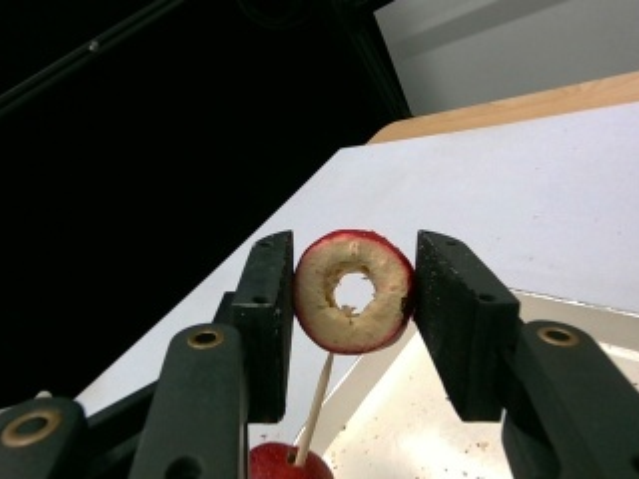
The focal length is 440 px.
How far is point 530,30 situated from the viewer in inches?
53.98

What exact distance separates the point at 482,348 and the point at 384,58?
1539 millimetres

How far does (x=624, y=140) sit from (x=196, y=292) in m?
0.441

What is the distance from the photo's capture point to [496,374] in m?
0.071

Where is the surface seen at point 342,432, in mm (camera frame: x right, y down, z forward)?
(13, 109, 244)

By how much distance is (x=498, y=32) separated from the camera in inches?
56.81

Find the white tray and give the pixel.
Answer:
(616, 350)

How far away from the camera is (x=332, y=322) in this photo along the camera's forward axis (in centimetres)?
8.2

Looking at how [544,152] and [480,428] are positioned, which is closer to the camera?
[480,428]

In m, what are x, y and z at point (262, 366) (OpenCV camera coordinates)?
(-0.009, 0.021, 0.071)

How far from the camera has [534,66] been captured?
1431 millimetres

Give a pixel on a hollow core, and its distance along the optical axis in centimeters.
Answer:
(354, 292), 34.6 centimeters

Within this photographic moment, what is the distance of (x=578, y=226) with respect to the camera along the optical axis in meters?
0.268

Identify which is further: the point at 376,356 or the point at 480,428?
the point at 376,356

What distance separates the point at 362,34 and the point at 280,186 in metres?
0.562

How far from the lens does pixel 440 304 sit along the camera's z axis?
0.084 metres

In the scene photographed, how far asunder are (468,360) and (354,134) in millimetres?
1471

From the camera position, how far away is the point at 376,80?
1.455 metres

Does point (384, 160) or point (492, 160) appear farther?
point (384, 160)
